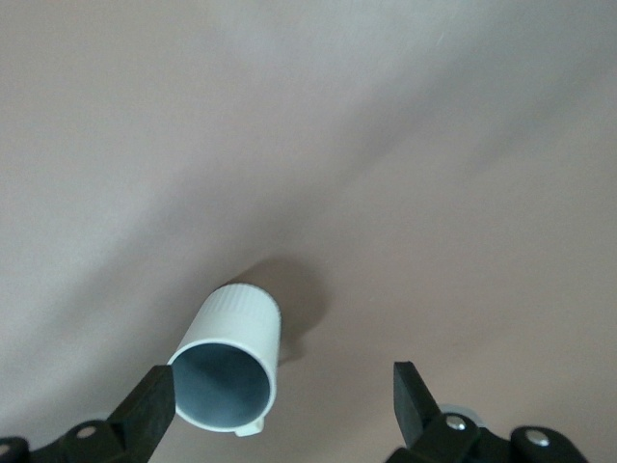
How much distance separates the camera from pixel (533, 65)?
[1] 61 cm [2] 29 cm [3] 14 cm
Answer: 2
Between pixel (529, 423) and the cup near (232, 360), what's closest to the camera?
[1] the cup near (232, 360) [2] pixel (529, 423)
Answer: 1
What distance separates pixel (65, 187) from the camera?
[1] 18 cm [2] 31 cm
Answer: 2
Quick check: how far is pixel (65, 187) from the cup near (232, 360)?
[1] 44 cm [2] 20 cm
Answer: 2
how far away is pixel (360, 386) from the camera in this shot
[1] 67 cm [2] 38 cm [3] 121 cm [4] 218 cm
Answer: 2
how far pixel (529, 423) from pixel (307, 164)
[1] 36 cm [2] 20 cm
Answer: 1
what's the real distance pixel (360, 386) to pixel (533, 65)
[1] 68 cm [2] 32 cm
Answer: 2
